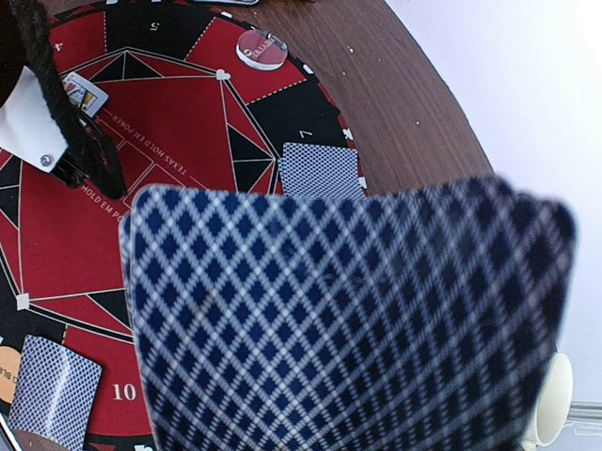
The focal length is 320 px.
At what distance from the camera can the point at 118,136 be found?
249 mm

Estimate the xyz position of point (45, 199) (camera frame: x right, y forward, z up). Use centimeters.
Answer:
(-22.1, 20.9, 2.0)

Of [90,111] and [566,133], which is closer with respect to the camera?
[90,111]

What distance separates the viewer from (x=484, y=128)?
1.502ft

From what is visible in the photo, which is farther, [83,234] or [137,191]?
[137,191]

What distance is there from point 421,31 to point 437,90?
0.419ft

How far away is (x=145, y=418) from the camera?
19.9 centimetres

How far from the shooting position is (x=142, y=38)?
0.920 feet

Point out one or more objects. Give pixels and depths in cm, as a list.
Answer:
- white mug (550, 399): 22.7 cm

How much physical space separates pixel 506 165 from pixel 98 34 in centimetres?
60.3

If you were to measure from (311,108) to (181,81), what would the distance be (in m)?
0.145

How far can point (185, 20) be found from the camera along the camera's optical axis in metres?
0.307

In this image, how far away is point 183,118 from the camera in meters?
0.278

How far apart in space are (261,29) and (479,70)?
0.347m

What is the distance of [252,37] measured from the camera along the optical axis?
32.7 cm

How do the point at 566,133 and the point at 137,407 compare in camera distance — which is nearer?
the point at 137,407

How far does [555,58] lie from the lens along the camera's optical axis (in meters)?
0.315

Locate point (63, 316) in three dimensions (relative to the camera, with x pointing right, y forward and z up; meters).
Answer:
(-0.191, 0.195, -0.074)
